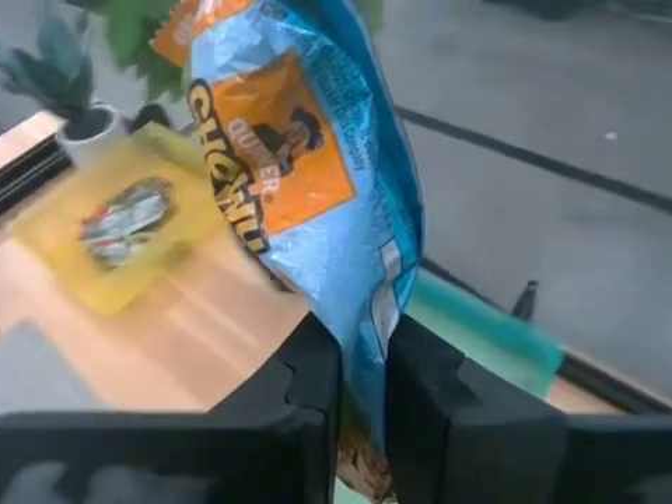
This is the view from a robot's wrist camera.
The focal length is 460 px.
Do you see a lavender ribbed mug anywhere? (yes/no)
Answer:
no
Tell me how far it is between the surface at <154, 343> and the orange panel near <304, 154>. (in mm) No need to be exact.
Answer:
484 mm
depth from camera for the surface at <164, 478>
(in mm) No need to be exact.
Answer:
33 mm
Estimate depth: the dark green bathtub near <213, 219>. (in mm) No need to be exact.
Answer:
not found
